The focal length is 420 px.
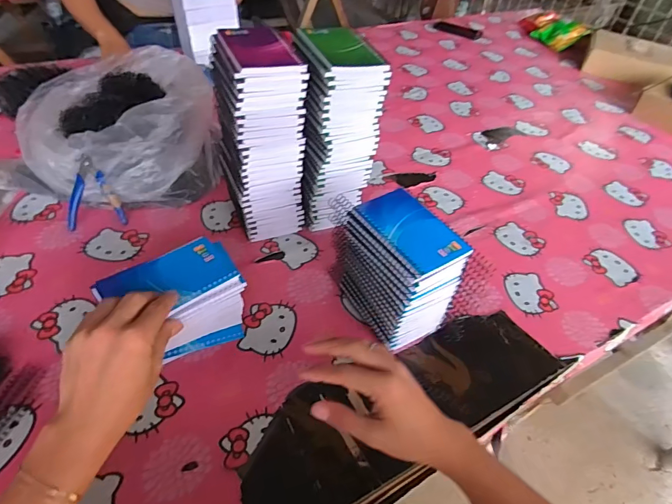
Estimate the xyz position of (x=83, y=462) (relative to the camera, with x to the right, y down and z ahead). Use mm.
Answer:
(-194, 162, 322)

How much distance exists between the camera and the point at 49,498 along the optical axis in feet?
0.98

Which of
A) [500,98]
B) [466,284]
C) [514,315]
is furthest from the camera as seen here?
[500,98]

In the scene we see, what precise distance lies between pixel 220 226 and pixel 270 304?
0.624 feet

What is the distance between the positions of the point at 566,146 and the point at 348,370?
90.7cm

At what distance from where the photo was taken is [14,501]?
0.29m

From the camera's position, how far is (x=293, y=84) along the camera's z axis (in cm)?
52.6

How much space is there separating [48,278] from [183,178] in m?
0.25

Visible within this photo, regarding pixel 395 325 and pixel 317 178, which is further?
pixel 317 178

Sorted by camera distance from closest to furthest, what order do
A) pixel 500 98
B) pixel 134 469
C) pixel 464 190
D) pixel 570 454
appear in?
pixel 134 469, pixel 464 190, pixel 500 98, pixel 570 454

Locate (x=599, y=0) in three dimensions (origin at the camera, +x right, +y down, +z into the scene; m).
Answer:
(1.054, -1.009, 1.691)

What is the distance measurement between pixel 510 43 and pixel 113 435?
169.1 centimetres

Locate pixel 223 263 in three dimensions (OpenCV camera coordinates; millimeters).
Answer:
(-131, 14, 489)

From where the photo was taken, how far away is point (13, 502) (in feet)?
0.96

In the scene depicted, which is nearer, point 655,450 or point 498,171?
point 498,171

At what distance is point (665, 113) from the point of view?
3.668ft

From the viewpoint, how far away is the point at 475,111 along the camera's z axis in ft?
3.64

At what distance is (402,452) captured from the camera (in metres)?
0.37

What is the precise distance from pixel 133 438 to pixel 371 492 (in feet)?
0.88

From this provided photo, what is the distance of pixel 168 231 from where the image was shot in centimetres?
69.5

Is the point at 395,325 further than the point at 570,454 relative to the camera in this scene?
No

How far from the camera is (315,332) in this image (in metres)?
0.58

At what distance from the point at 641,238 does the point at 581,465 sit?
968 mm
